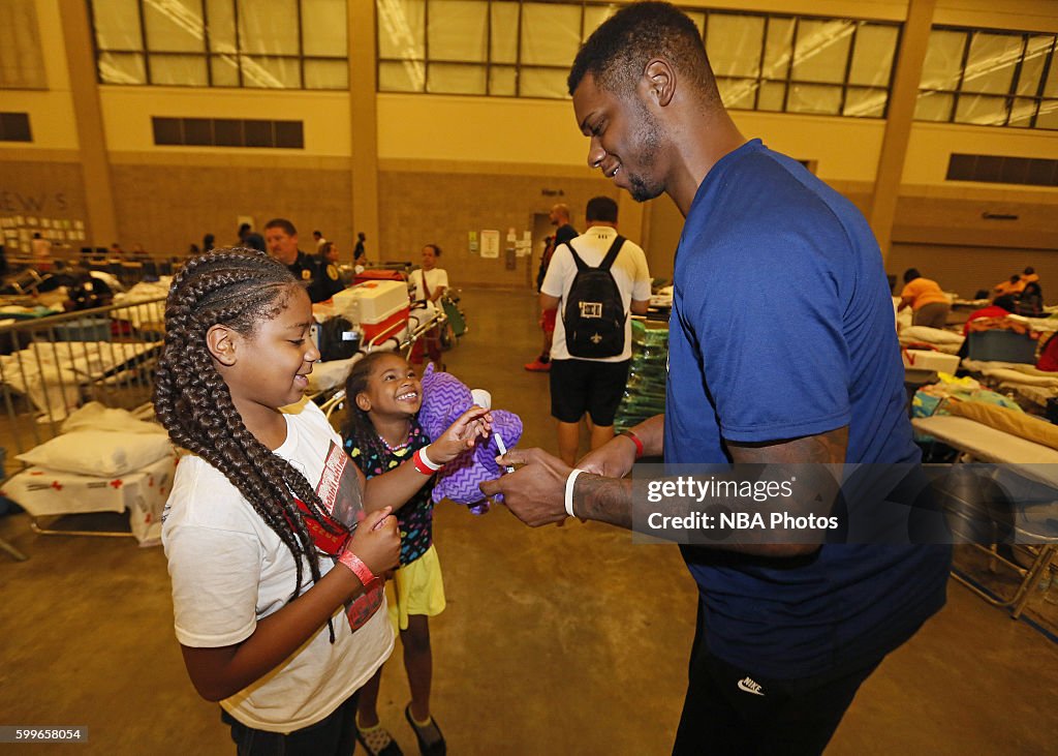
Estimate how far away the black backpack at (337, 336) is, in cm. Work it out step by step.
Opposite edges: (339, 315), (339, 360)
Physical size ≈ 28.1 cm
Size in pixels = 360 − 315 = 45 px
Focal length ≈ 560 px
Distance = focal length × physical size / size in pixels = 560 × 28.1 / 45 = 349.7 cm
